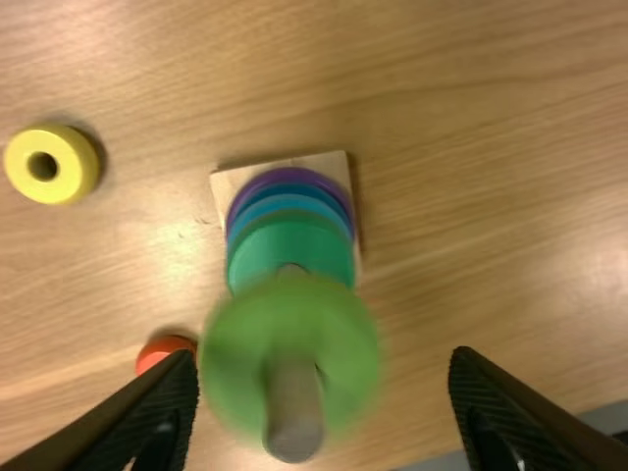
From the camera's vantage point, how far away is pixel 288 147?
0.815ft

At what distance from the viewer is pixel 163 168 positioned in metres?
0.246

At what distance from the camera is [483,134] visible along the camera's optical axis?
256 millimetres

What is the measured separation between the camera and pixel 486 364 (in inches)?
2.88

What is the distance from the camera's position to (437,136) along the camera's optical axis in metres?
0.254

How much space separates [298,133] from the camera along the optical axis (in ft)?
0.808

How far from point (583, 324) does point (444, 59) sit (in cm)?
23.7

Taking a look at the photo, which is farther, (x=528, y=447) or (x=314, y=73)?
(x=314, y=73)

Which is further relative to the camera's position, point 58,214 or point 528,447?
point 58,214

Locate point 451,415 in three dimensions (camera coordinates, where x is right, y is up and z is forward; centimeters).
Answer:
(11.4, -15.5, 32.4)

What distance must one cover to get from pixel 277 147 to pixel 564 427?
8.57 inches

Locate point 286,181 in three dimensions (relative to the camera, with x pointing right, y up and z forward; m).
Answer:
(-0.017, 0.029, 0.211)

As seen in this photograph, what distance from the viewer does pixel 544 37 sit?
0.789 ft

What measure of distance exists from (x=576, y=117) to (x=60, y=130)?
0.327 metres

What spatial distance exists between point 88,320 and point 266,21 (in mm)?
235

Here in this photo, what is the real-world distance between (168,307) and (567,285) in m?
0.302

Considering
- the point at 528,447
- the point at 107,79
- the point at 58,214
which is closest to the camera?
the point at 528,447

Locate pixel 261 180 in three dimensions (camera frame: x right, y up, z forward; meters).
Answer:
(-0.031, 0.030, 0.217)

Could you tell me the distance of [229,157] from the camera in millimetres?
247

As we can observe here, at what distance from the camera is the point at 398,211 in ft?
0.876

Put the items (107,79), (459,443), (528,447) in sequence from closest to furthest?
(528,447) → (107,79) → (459,443)

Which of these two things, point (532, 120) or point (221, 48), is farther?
point (532, 120)

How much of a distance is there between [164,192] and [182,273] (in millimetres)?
57
